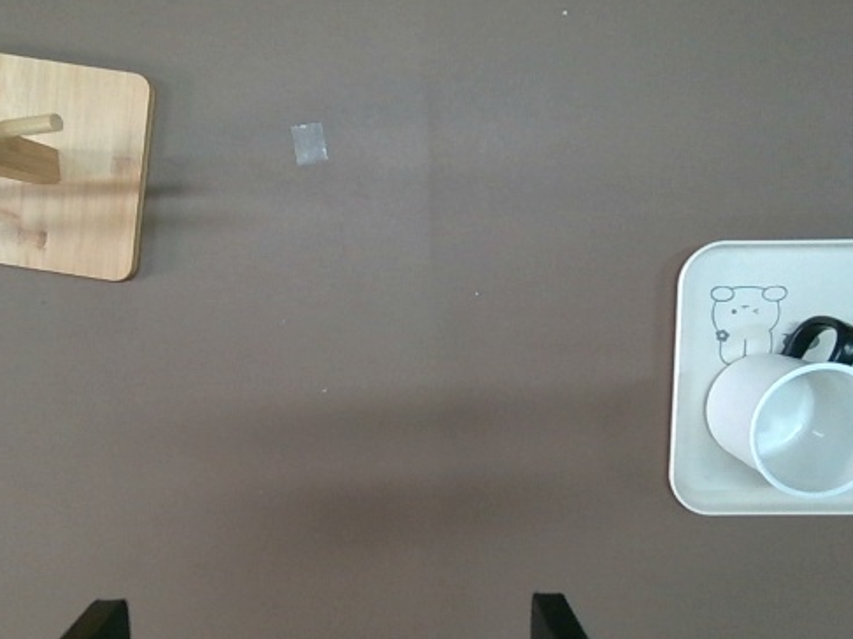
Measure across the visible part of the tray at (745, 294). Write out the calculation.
Actual size ≈ 21.9 cm
Opposite edges: (801, 241), (801, 513)
Size in pixels = 513 - 241 = 272 px
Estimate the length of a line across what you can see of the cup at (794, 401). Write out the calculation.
Actual size ≈ 11.1 cm
Opposite edges: (767, 353), (845, 490)
Size in pixels = √((845 - 767)² + (490 - 353)²) = 158 px
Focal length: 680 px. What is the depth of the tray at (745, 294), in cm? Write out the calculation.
Depth = focal length · actual size / size in pixels = 680 · 21.9 / 272 = 54.7 cm
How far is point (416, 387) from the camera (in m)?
0.548
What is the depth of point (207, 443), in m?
0.559
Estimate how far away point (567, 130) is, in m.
0.519
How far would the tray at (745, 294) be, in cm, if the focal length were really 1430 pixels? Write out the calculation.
Depth = focal length · actual size / size in pixels = 1430 · 21.9 / 272 = 115.1 cm
